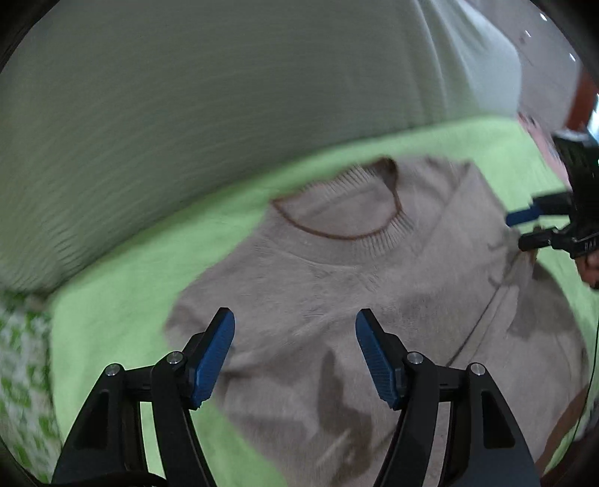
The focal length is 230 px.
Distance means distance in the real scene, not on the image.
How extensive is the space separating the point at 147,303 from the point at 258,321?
10.9cm

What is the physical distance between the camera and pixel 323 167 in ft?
0.84

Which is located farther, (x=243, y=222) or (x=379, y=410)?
(x=243, y=222)

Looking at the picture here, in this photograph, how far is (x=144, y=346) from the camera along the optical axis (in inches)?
6.43

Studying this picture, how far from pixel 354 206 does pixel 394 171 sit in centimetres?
9.0

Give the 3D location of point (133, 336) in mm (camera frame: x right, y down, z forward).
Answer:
(-152, 83, 165)

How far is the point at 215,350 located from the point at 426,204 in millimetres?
274

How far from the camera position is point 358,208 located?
9.49 inches

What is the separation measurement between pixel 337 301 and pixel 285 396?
0.09 meters

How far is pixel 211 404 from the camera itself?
5.80 inches

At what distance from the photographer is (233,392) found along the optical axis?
152 mm

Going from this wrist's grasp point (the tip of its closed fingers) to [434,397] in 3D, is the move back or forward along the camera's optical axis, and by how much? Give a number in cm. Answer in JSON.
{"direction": "back", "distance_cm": 7.9}

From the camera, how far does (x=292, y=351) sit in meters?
0.17

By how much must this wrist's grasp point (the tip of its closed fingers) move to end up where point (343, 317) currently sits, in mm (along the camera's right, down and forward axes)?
(40, 23, 57)

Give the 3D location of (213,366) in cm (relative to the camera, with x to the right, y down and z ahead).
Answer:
(-3.6, 5.1, 8.7)

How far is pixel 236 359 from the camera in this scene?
16.4 cm

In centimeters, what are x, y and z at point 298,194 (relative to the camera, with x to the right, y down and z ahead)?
(0.2, -5.6, 23.9)

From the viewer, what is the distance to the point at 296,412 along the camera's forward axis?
0.15 meters

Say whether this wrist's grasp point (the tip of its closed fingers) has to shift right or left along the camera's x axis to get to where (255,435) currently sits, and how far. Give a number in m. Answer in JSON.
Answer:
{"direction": "left", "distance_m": 0.032}

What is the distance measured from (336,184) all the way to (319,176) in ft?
0.07

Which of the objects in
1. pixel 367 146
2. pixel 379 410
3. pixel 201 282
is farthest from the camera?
pixel 367 146

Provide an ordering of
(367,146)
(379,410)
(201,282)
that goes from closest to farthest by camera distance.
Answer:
1. (379,410)
2. (201,282)
3. (367,146)

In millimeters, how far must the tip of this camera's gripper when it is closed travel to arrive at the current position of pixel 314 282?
73

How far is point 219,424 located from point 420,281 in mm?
224

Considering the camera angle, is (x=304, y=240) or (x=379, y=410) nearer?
(x=379, y=410)

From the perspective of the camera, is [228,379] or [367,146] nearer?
[228,379]

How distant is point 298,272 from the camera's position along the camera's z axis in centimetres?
20.4
